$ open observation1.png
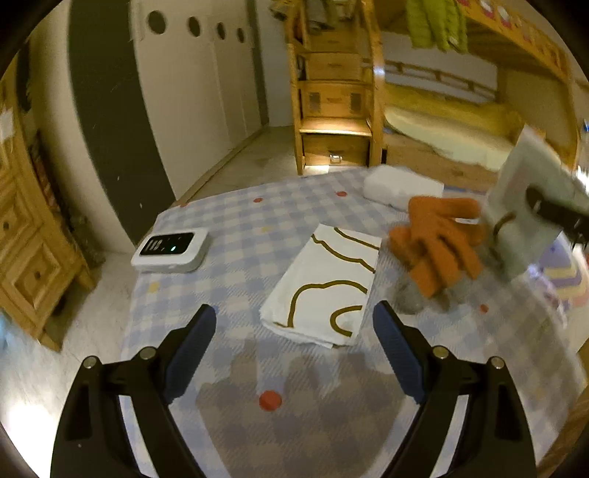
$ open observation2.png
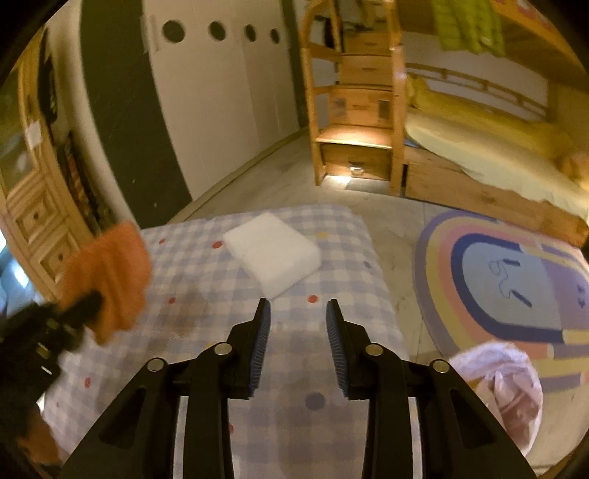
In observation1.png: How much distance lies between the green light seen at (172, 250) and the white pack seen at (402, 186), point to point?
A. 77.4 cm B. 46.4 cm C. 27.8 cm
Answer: C.
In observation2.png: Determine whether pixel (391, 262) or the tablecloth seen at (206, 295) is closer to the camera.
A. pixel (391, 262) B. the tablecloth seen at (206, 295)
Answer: B.
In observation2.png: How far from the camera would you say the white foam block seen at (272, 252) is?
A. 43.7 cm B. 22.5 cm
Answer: B.
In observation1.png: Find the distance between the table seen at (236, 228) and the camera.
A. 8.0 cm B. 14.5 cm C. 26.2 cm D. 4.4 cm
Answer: C.
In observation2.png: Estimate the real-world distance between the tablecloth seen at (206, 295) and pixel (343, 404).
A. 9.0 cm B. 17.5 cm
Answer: B.
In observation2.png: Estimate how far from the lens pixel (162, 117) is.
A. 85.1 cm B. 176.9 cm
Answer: A.
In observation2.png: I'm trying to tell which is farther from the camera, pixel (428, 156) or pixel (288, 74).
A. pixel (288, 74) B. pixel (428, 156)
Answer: A.
